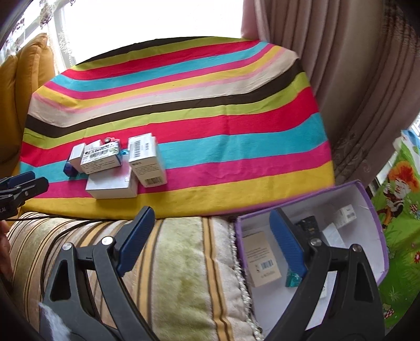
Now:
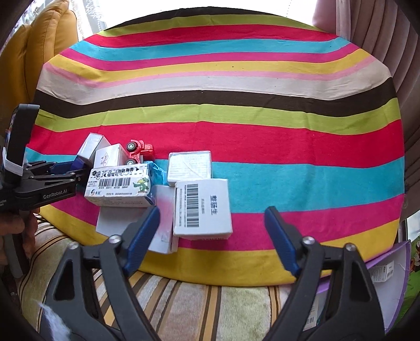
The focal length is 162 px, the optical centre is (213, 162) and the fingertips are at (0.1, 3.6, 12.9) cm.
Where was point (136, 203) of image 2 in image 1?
[111, 163]
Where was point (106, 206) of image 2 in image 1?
[93, 172]
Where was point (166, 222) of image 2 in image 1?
[128, 171]
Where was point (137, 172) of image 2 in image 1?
[111, 145]
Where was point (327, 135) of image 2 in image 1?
[243, 115]
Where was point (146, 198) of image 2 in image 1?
[116, 157]
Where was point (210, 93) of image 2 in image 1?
[156, 106]
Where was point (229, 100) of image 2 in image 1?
[169, 108]
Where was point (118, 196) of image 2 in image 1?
[101, 158]
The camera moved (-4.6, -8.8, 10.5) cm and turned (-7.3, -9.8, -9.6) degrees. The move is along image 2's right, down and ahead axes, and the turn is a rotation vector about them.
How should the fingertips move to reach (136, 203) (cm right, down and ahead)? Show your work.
Match in image 1: (111, 163)
Lens distortion: too large to triangulate
Estimated depth ~ 13.1 cm
Right of the camera ~ -6.9 cm
Down from the camera ~ 3.7 cm
From the fingertips = (right, down, depth) - fingertips = (-6.9, 3.7, 13.1) - (0.1, 3.6, 12.9) = (-7.0, 0.1, 0.2) cm
Between the fingers? no
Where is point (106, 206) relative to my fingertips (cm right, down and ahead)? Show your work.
Match in image 1: (93, 172)
Lens distortion: too large to triangulate
Estimated depth ~ 13.6 cm
Right of the camera ~ -11.0 cm
Down from the camera ~ 4.5 cm
From the fingertips = (right, down, depth) - fingertips = (-11.0, 4.5, 13.6) - (0.1, 3.6, 12.9) = (-11.1, 0.9, 0.7) cm
Between the fingers? no
